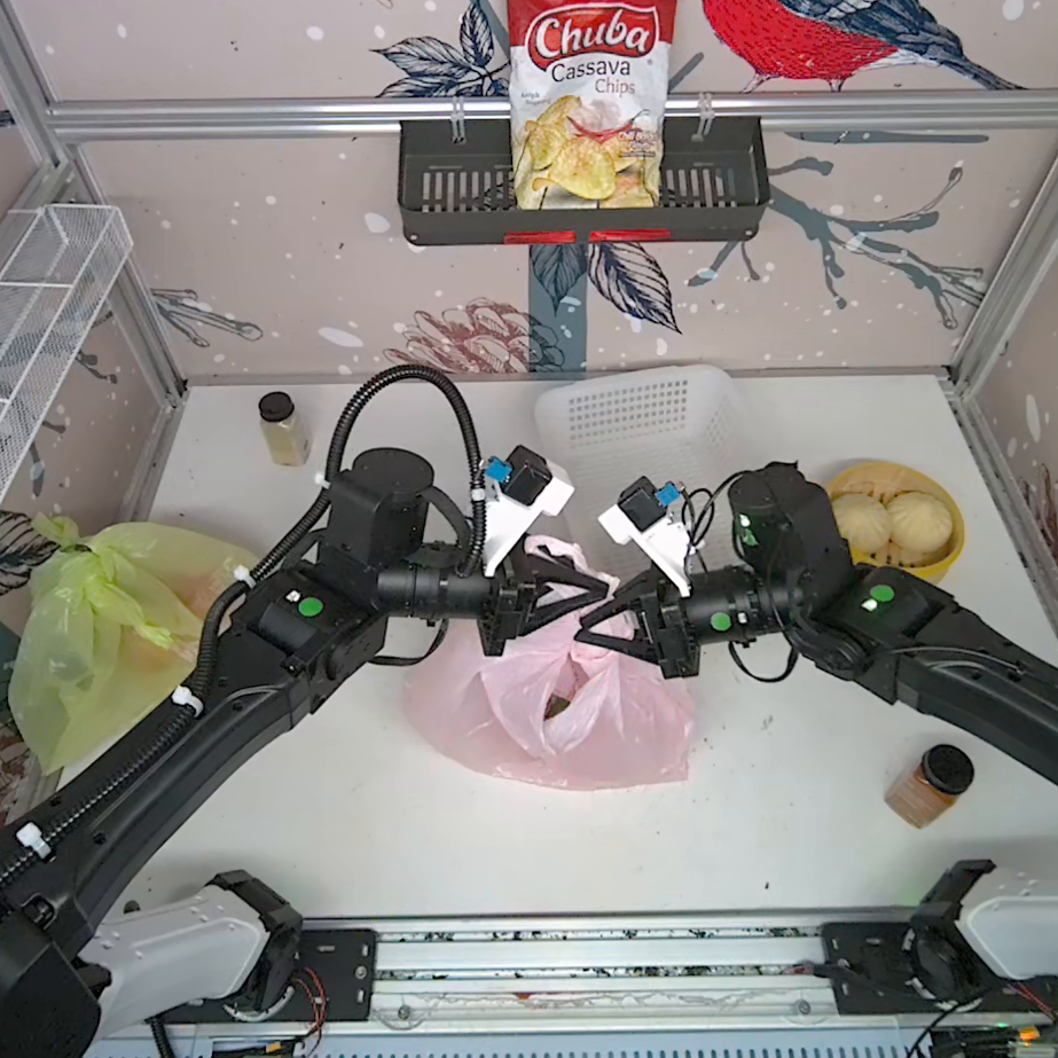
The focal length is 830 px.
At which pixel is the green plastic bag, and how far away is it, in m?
(111, 629), 0.817 m
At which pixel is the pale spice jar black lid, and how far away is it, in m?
(284, 440), 1.092 m
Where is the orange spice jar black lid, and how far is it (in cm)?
(922, 796), 78.9 cm
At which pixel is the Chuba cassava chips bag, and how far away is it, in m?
(587, 44), 0.864 m
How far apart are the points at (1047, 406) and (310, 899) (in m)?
1.07
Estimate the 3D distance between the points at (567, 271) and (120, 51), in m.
0.59
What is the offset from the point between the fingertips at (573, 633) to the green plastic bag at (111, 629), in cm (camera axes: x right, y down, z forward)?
-44.7, 2.2, 11.5
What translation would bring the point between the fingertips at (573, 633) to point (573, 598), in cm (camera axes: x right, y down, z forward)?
-0.2, -3.5, -3.1
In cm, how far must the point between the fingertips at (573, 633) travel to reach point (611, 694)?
5.8
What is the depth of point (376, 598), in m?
0.57
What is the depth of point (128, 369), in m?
1.17
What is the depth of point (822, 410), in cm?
122.2
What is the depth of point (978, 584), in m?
1.01
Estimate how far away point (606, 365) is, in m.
1.26
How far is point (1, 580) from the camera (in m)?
0.89
